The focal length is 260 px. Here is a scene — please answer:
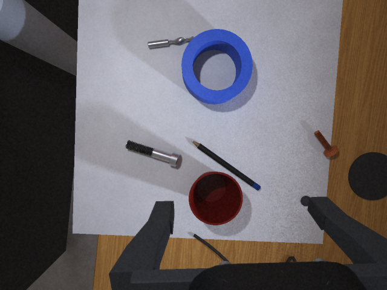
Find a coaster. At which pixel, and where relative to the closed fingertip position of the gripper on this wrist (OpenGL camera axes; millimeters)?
(369, 176), offset (284, -20, -313)

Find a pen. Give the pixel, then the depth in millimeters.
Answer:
(227,166), 454 millimeters

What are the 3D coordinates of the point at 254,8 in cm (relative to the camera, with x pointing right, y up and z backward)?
(10.5, 23.3, -44.9)

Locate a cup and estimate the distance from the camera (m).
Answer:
[215,198], 0.463 m

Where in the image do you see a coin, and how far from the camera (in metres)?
[305,200], 0.469 metres

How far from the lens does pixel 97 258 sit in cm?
47.0

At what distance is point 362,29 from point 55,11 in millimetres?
807

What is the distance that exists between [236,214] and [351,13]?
0.396m

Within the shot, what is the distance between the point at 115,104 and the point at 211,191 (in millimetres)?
226

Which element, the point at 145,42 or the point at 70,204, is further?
the point at 70,204

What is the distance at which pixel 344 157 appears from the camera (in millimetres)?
468

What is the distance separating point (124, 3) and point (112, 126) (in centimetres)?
21.0

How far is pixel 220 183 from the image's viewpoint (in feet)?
1.514

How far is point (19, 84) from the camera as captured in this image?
0.666 m

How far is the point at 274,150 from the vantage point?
46.4 centimetres

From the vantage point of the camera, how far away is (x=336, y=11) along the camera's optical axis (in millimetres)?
452

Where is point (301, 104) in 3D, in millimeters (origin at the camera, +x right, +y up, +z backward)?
(189, 72, -460)

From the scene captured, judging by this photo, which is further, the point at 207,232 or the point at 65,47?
the point at 65,47

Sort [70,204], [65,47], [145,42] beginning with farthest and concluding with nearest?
[70,204]
[65,47]
[145,42]

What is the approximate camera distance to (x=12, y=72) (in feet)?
2.081

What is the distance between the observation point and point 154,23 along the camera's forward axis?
44.7 centimetres

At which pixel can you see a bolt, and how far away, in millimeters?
(154,152), 440 millimeters
